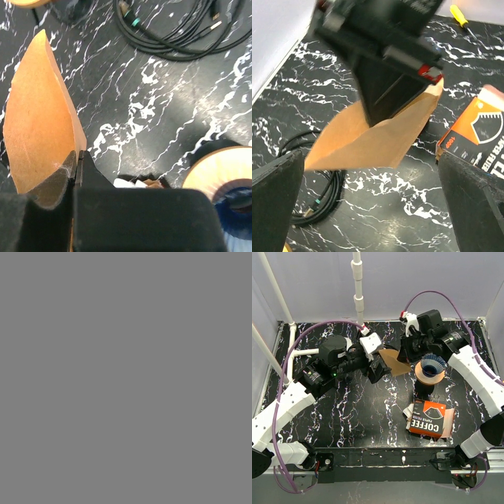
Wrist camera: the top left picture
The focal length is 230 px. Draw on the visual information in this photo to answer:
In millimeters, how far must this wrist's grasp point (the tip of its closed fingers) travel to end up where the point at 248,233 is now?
195

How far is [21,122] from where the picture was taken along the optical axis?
12.5 cm

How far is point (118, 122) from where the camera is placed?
400 mm

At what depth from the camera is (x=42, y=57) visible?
127 mm

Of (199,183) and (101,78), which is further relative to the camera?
(101,78)

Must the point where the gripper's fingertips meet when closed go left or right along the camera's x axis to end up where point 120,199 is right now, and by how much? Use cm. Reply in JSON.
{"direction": "right", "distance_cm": 3.0}

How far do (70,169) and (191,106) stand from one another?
11.99 inches

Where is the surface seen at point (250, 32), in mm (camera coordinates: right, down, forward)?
(170, -130, 346)

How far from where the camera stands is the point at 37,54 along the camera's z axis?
0.127 metres

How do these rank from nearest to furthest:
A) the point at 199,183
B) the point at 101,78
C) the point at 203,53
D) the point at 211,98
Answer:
the point at 199,183 < the point at 203,53 < the point at 211,98 < the point at 101,78

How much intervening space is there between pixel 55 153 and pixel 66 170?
0.027 metres

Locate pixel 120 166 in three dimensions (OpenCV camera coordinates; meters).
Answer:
(-0.011, 0.071, 0.406)

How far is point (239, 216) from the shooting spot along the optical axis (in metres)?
0.248

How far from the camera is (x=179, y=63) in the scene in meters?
0.372

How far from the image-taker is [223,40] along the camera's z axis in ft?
1.172

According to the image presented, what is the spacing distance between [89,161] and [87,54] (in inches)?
12.62

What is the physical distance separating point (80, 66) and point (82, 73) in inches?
0.55

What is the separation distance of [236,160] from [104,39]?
0.916 feet

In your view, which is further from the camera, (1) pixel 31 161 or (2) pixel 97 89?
(2) pixel 97 89

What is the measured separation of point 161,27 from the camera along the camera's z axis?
37.1 cm

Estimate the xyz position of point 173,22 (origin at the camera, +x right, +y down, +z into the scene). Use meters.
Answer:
(0.072, -0.160, 0.368)

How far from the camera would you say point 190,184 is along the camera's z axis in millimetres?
242

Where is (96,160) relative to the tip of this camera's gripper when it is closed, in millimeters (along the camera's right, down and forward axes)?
(-24, 43, 267)

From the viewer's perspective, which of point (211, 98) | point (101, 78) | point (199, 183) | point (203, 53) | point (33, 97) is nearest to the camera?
point (33, 97)

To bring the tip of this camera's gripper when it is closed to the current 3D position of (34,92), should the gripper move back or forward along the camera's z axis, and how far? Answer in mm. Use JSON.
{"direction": "back", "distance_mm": 23}

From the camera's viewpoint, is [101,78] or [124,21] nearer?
[124,21]

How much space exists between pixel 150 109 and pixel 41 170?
0.916 feet
